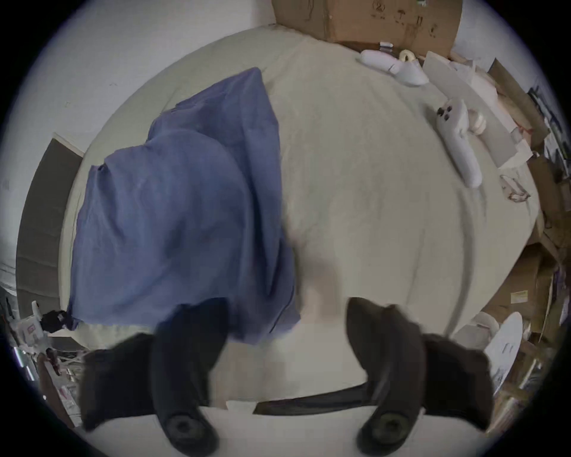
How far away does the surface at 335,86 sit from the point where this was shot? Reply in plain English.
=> The depth is 0.176m.
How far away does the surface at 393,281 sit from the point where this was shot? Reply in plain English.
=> The depth is 0.116m.
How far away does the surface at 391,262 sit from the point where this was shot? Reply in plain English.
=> The depth is 0.120m.
